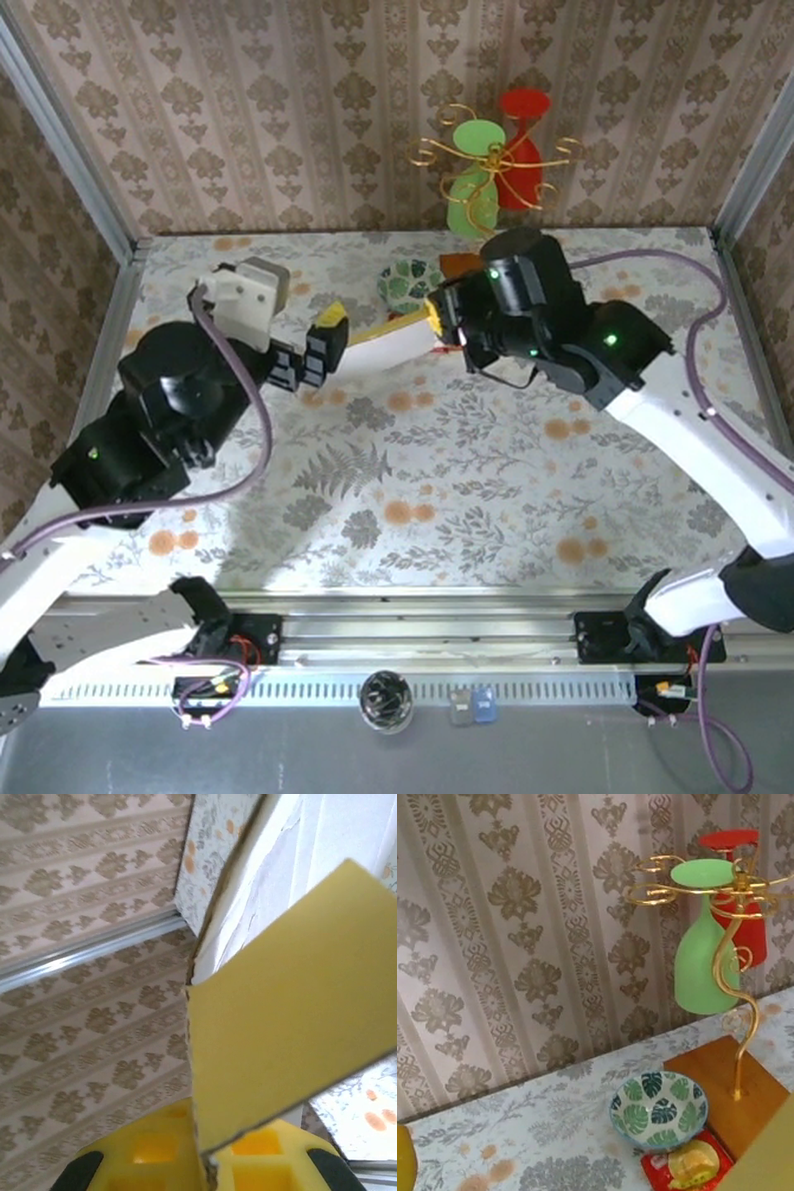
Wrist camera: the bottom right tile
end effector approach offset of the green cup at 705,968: 41.3 centimeters
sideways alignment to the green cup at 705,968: Right by 7.7 centimeters
